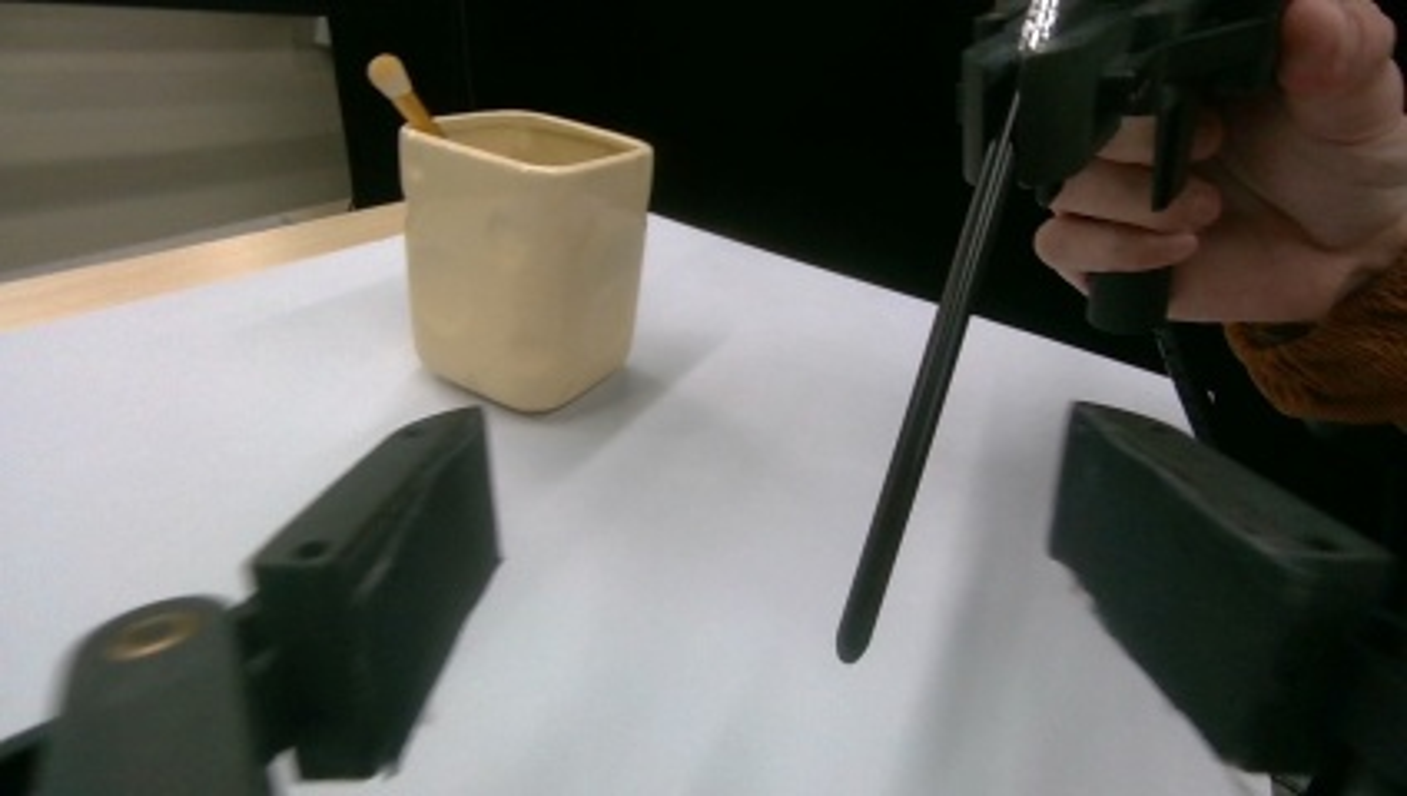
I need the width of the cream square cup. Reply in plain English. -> To grasp the cream square cup, the gripper must open about 9.7 cm.
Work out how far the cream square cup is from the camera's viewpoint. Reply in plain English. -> The picture puts the cream square cup at a depth of 25.8 cm.
